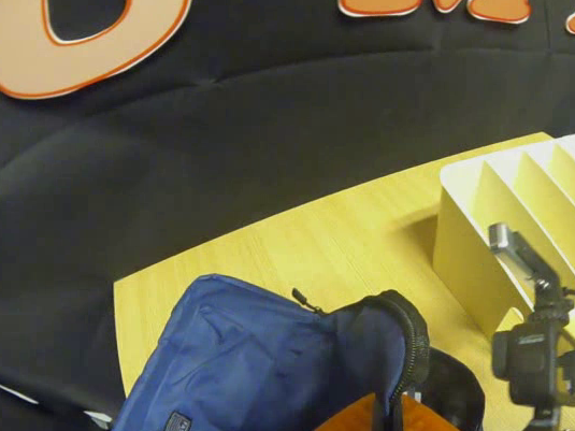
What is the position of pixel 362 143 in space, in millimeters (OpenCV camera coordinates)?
(130, -150, 600)

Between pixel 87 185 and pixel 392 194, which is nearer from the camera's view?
pixel 87 185

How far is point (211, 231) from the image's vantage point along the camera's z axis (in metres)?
0.63

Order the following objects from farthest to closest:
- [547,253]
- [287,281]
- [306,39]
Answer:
[287,281], [306,39], [547,253]

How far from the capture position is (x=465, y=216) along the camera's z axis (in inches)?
14.31

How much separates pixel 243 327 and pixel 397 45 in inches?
19.62

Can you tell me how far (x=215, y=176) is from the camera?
0.55m

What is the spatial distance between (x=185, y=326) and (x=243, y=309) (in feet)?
0.25

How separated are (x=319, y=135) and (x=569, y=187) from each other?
16.83 inches

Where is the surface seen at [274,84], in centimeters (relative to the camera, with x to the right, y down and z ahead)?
(-2.8, -21.0, 46.0)

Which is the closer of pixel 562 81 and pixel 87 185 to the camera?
pixel 87 185

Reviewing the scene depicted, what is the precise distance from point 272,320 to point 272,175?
297 mm

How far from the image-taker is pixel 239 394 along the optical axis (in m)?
0.33

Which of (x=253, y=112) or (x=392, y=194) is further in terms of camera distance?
(x=392, y=194)

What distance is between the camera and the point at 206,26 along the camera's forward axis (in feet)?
1.17

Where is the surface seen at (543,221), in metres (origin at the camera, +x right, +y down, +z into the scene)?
(0.374, -0.001, 0.408)

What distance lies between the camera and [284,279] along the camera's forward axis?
21.92 inches

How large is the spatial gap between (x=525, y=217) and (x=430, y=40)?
35.3 centimetres

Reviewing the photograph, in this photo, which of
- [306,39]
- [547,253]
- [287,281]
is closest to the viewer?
[547,253]

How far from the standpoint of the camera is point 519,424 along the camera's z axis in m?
0.28

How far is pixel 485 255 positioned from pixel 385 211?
0.29 meters

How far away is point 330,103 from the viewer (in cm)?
51.4

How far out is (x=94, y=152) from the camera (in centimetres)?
43.6
